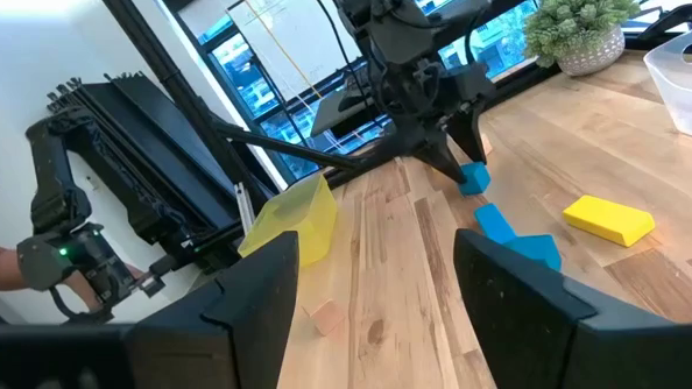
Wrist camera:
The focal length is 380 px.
Input: If a cover slid in from the right edge of the image, would the plain block located at 473,186 be hidden before or after the yellow block located at 621,224?
Output: after
Input: A guess about which side of the plain block located at 473,186 the yellow block located at 621,224 is on turned out incorrect. Which side was guessed, left or right?
Output: left
Input: Does the plain block located at 473,186 fail to be nearer the lens than the yellow block located at 621,224?
Output: yes
Input: Dragging both straight at the camera, does the yellow block located at 621,224 reach it after the plain block located at 473,186?
Output: no
